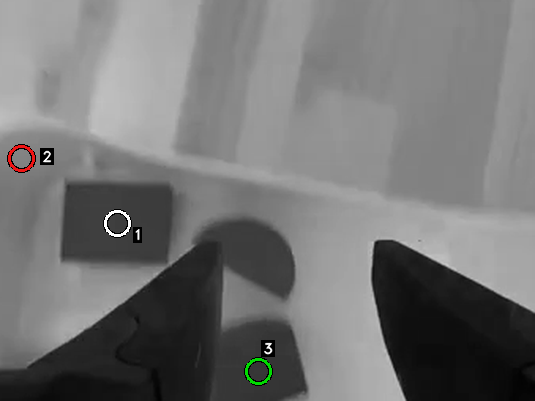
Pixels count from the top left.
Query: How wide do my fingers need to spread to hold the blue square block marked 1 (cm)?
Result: 4.0 cm.
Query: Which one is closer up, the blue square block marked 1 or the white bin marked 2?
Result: The white bin.
